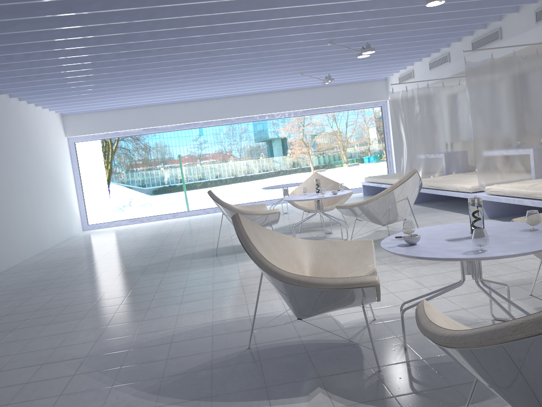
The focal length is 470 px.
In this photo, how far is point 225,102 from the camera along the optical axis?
1007 centimetres

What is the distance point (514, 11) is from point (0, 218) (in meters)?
7.25

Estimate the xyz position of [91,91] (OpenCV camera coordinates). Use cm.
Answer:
(-295, -183, 771)

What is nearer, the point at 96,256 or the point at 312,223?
the point at 96,256

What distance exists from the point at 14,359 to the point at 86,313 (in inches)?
32.3

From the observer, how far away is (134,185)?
11.7 metres

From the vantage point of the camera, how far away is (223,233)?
7.13m

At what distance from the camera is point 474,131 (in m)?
5.51

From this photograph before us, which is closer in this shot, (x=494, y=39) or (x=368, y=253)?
(x=368, y=253)

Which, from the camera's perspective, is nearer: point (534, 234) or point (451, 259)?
point (451, 259)

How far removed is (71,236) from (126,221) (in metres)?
1.25

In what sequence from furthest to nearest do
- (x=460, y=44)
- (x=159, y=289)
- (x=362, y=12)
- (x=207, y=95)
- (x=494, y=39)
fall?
(x=207, y=95)
(x=460, y=44)
(x=494, y=39)
(x=362, y=12)
(x=159, y=289)

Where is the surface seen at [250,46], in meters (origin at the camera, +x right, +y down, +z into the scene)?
(-0.27, -2.08, 6.24)

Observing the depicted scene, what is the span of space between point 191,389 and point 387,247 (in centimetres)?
115

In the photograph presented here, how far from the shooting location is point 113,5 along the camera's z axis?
402cm

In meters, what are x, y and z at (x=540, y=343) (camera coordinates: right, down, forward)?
(0.60, 0.31, 1.05)

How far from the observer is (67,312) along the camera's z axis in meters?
3.82

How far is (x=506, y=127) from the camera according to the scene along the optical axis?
5548 mm

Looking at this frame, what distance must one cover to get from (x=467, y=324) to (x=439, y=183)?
13.9ft

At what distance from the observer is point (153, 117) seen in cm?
992

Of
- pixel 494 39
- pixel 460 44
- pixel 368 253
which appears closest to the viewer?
pixel 368 253

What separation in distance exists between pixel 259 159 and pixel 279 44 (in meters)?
5.85

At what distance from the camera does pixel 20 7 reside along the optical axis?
3.93m
